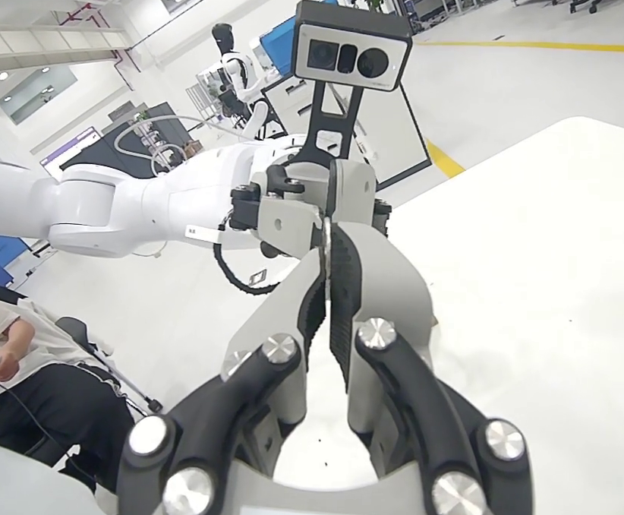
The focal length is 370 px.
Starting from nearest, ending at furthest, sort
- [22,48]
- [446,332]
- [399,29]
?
[399,29], [446,332], [22,48]

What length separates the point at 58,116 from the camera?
6.080m

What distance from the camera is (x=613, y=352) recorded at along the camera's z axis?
0.958 feet

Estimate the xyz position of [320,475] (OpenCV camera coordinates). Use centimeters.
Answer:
(0.9, 20.7, 35.1)

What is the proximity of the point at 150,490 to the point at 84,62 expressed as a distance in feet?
25.733

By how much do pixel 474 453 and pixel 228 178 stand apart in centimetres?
34.6

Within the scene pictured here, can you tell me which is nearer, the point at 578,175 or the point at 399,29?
the point at 399,29

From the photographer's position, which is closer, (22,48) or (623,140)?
(623,140)

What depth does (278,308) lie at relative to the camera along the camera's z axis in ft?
0.368

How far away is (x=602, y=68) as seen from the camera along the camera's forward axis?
2.345 metres

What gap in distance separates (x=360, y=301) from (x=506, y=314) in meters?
0.326

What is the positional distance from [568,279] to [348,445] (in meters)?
0.274

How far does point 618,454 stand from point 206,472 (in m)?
0.299

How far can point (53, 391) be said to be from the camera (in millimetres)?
1096

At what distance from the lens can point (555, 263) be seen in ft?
1.271

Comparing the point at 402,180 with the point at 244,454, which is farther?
the point at 402,180

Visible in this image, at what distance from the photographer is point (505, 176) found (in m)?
0.556

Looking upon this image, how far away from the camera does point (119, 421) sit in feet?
3.907

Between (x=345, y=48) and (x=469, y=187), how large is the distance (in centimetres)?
42.6

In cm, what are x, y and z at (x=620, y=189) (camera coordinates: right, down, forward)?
(35.9, -7.9, 41.7)

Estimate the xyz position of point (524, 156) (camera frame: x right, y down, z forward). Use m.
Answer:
(0.333, -0.159, 0.569)

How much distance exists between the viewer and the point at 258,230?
0.852ft

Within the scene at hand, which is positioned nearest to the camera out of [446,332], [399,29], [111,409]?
[399,29]
